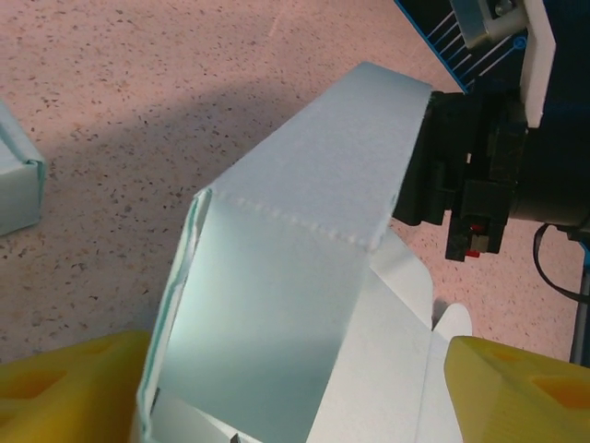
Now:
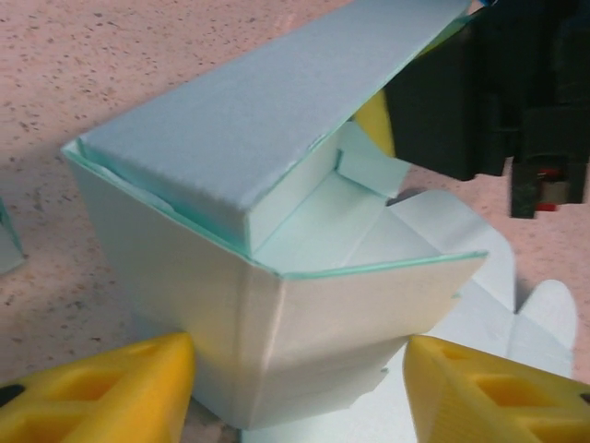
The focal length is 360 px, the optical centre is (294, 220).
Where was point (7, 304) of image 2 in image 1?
[20, 256]
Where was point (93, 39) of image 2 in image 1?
[113, 33]
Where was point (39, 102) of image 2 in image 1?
[60, 82]
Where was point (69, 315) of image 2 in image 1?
[73, 273]
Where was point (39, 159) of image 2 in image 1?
[56, 133]
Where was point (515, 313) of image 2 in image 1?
[432, 329]
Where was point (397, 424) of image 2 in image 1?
[331, 401]
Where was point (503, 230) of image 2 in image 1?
[435, 260]
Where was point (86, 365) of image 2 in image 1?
on the gripper
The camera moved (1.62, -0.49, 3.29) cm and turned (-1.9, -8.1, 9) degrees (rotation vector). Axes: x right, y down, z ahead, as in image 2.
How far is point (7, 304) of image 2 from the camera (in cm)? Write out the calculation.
Match in image 1: (20, 256)
Lens distortion: small
Corrected for the turn = (20, 256) rotated by (1.9, 8.1, -9) degrees = (101, 276)
Parallax in x = 101 - 7 = 94 px
Pixels from centre = 101 - 294 = -193 px
Depth = (focal length × move right - pixels from centre × move ahead) / parallax = (360 × 1.62 - (-193) × 3.29) / 94 = (583.2 - (-634.97)) / 94 = 1218.17 / 94 = 13.0 cm
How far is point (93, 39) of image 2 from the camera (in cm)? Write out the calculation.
Match in image 1: (113, 33)
Lens distortion: small
Corrected for the turn = (113, 33) rotated by (1.9, 8.1, -9) degrees = (144, 56)
Parallax in x = 144 - 93 = 51 px
Pixels from centre = 144 - 294 = -150 px
Depth = (focal length × move right - pixels from centre × move ahead) / parallax = (360 × 1.62 - (-150) × 3.29) / 51 = (583.2 - (-493.5)) / 51 = 1076.7 / 51 = 21.1 cm
